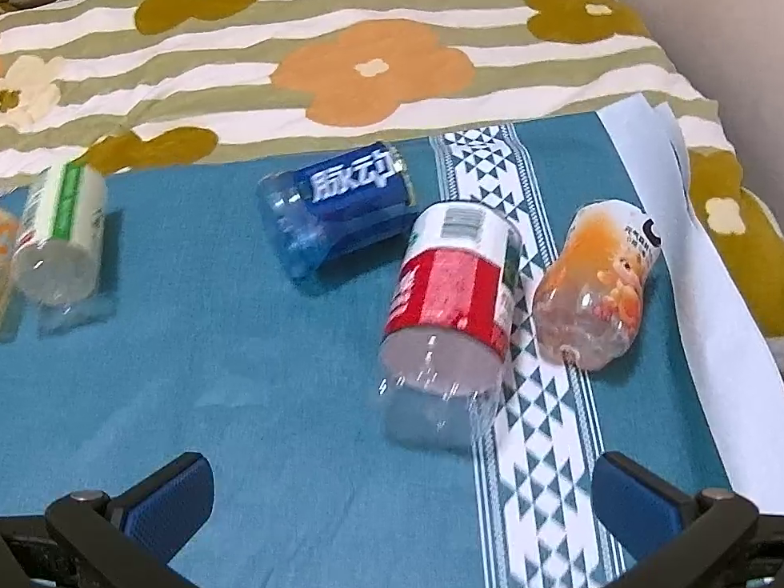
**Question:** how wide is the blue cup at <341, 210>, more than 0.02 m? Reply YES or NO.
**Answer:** YES

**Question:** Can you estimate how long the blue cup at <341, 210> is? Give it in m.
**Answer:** 0.087 m

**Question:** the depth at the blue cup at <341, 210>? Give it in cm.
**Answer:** 33.2 cm

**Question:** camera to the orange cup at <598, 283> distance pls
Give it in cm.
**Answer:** 29.1 cm

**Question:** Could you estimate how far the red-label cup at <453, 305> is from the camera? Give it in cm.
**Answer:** 28.2 cm

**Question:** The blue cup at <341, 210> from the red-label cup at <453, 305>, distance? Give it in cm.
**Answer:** 9.5 cm

